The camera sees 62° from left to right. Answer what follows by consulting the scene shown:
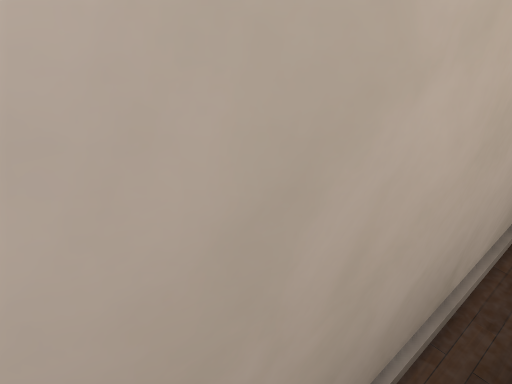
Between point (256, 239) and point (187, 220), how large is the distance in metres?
0.11

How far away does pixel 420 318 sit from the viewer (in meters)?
1.36

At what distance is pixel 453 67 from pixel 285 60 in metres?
0.39

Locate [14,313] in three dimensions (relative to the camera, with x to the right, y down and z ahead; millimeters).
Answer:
(-157, 79, 276)

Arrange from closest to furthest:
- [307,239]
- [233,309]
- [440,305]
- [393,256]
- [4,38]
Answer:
[4,38] < [233,309] < [307,239] < [393,256] < [440,305]

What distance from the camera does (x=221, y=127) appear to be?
336 mm

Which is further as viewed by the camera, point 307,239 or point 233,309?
point 307,239

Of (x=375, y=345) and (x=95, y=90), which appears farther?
(x=375, y=345)

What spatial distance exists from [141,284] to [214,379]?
0.763 ft

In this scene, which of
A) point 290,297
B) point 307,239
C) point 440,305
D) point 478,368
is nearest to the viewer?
point 307,239

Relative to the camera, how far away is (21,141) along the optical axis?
9.10 inches

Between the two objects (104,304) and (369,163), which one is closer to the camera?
(104,304)

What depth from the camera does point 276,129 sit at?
0.39 meters

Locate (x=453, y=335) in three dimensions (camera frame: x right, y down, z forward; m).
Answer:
(0.706, 0.513, 1.512)

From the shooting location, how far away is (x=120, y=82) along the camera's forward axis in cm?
25.7

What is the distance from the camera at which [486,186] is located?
3.885ft

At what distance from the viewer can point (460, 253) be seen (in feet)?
4.46

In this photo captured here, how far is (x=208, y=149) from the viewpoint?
13.25 inches

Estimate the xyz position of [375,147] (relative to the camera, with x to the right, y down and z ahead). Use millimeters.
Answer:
(157, -58, 556)

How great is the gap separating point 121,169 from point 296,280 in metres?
0.34

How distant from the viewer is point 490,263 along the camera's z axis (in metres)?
1.74

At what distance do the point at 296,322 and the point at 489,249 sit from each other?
4.981ft

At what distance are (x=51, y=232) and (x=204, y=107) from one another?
0.444 ft
